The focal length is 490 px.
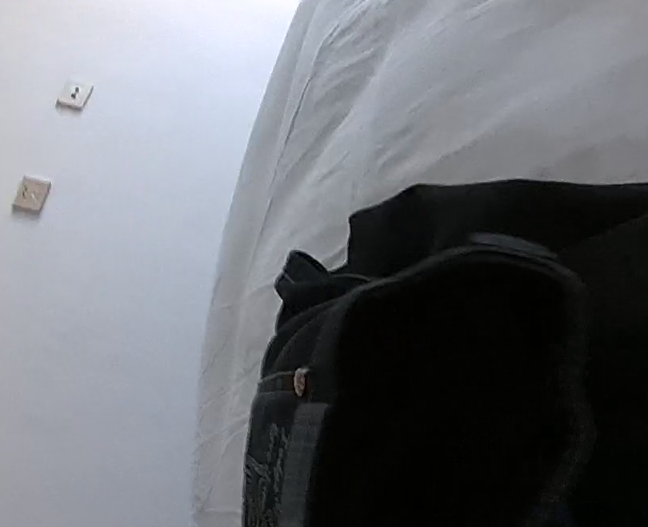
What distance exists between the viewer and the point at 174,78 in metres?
1.49

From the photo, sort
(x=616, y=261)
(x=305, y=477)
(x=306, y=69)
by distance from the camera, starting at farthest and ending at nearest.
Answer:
(x=306, y=69) > (x=616, y=261) > (x=305, y=477)

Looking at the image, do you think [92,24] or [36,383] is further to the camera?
[92,24]

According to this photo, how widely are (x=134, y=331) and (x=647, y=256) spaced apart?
49.35 inches

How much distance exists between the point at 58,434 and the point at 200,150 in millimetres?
882

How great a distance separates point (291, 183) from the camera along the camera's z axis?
435mm

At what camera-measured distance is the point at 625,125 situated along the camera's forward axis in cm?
15.9

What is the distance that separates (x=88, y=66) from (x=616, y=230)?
158.6 cm

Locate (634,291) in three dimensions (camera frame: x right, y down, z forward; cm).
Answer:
(8.4, 0.4, 11.7)

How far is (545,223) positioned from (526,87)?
0.10m

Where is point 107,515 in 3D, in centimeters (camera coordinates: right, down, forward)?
(-56.9, 57.1, 103.5)

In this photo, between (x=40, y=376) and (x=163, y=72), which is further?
(x=163, y=72)

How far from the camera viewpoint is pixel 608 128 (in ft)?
0.54

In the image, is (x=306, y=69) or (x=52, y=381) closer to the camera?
(x=306, y=69)

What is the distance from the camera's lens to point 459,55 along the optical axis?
0.28m

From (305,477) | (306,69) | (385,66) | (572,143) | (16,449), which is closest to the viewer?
(305,477)

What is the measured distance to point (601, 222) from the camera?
13.6cm

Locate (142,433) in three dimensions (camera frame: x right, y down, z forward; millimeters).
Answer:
(-474, 398, 1148)

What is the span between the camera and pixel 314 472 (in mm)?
84

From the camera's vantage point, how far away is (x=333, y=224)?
335 mm

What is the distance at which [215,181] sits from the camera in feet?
4.82

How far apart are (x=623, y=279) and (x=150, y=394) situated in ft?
4.05

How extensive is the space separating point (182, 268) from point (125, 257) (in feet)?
0.55
